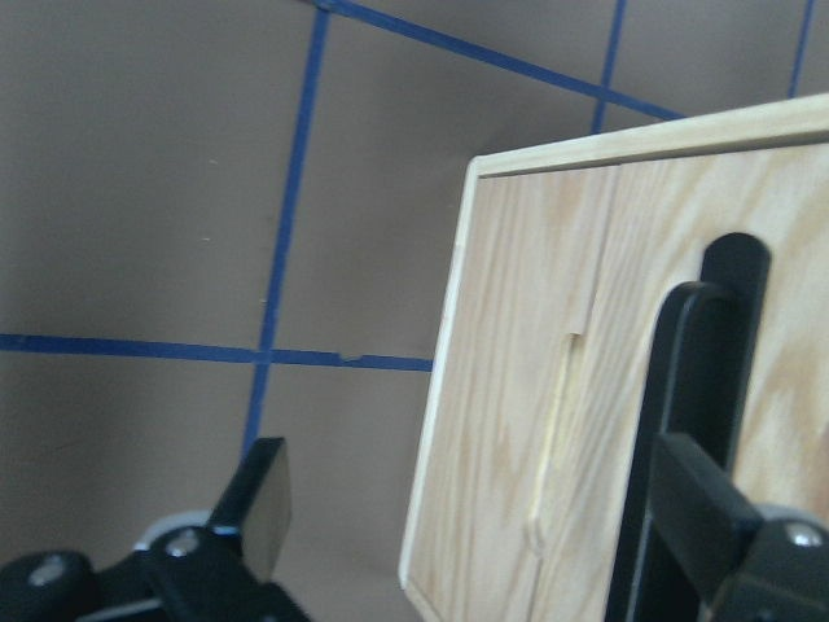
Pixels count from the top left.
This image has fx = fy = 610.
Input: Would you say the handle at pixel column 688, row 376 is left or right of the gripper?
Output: Right.
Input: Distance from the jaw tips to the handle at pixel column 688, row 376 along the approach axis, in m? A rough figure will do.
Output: ~0.07 m.
